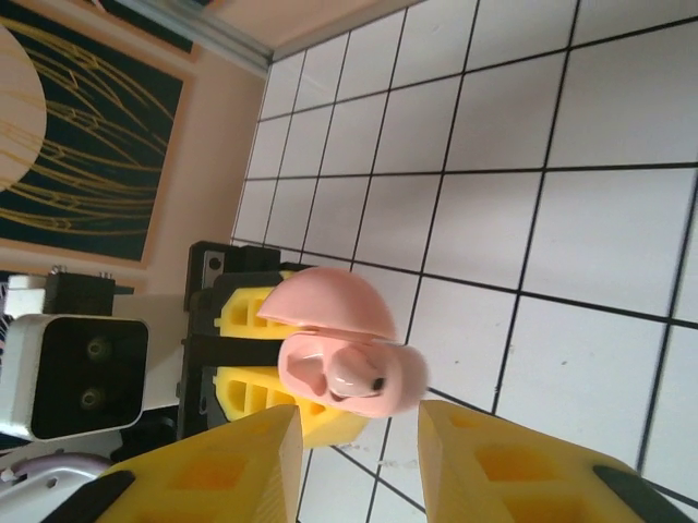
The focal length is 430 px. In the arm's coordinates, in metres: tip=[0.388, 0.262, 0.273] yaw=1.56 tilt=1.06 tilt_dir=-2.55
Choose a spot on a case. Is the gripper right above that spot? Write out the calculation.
Case: at (382, 375)
Going straight down, the gripper lands at: (659, 414)
Gap right in the image ~ -0.008 m
Gap up in the image ~ 0.012 m
Image right, in the arm's axes = (cos(yaw), sin(yaw)) = (cos(1.56), sin(1.56)) = (0.011, 1.000)
Image up, in the arm's axes = (-sin(yaw), cos(yaw)) = (-1.000, 0.011)
Move = gap right * image right + gap up * image up = -0.008 * (0.011, 1.000) + 0.012 * (-1.000, 0.011) = (-0.012, -0.008) m
New position = tip + move = (0.388, 0.262) + (-0.012, -0.008) = (0.376, 0.254) m
Distance to move = sqrt((-0.012)**2 + (-0.008)**2) = 0.014 m
Lined up (within 0.02 m)? 0.014 < 0.02, so yes
